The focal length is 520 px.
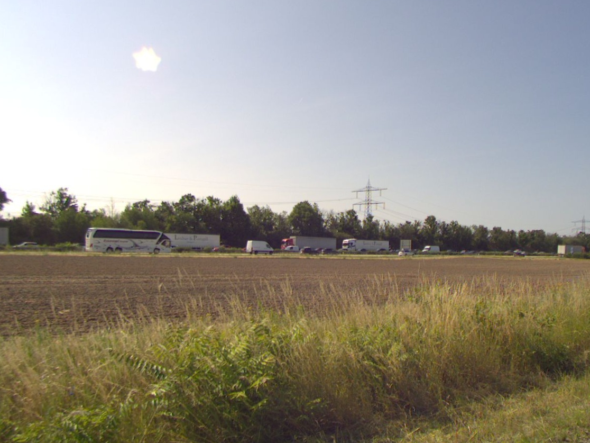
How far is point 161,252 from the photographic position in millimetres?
78341

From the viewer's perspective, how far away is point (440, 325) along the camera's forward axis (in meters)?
6.27

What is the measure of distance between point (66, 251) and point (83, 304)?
212ft

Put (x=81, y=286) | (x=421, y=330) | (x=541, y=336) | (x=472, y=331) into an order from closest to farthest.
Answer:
(x=472, y=331), (x=421, y=330), (x=541, y=336), (x=81, y=286)

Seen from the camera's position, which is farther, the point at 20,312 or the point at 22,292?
the point at 22,292

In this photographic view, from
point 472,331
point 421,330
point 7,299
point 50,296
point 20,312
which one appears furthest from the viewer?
point 50,296

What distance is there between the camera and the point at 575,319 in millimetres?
8426

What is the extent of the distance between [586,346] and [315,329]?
479 centimetres

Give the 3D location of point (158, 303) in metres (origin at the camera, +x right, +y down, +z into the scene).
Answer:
(-3.57, 2.05, 13.74)

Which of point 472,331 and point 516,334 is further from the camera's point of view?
point 516,334

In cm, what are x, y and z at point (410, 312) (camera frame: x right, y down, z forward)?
(164, 123, 731)

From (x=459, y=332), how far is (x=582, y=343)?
2.84 m

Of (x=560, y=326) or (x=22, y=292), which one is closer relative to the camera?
(x=560, y=326)

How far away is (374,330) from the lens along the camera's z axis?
6723 mm

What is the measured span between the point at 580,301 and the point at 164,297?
1095 cm

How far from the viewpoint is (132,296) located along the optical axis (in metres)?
15.4

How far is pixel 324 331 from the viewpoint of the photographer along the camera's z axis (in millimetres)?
6943

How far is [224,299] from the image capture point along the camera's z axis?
15.2 meters

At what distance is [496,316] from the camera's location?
7.40 m

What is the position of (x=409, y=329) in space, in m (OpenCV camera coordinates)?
(1.49, 1.34, 6.69)

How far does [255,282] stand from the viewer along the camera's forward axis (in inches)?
947

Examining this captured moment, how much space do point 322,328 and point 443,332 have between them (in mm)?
1556

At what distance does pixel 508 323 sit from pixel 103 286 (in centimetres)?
1560
